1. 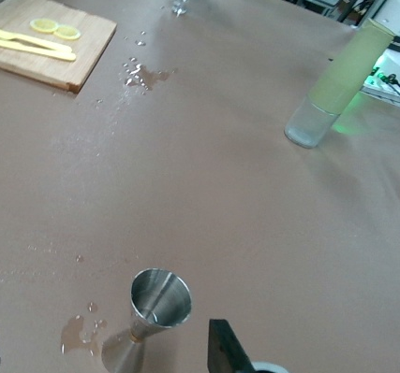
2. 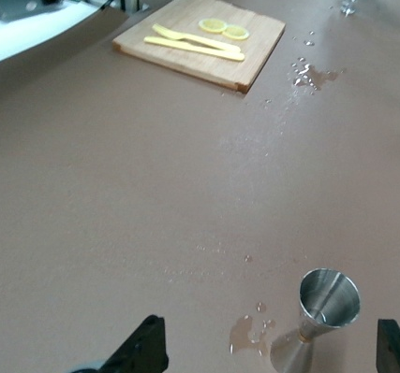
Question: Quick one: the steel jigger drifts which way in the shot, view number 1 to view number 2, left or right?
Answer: right

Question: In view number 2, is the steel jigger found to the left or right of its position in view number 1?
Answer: right

